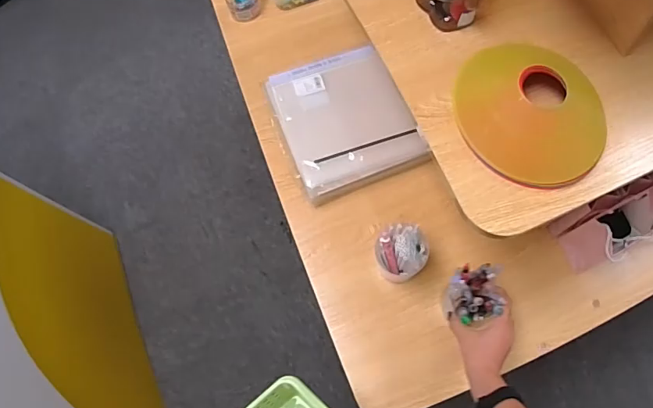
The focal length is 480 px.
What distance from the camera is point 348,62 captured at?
81.8 centimetres

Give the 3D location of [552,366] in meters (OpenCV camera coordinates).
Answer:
(0.653, 0.463, 1.223)

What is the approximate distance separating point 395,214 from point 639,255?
461 millimetres

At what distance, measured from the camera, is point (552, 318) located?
0.705 m

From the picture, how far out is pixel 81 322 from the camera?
103.0 cm

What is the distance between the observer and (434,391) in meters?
0.697

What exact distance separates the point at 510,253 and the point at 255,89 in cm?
55.5

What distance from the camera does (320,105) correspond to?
80.8 centimetres

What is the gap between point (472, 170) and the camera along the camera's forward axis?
19.18 inches

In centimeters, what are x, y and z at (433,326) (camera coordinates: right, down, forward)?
(16.8, 19.3, 73.0)

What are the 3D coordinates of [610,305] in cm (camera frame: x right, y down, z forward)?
(48.8, 16.8, 71.0)

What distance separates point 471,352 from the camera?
1.921ft

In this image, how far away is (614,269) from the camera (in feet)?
2.393

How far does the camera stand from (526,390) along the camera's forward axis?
1.213 meters
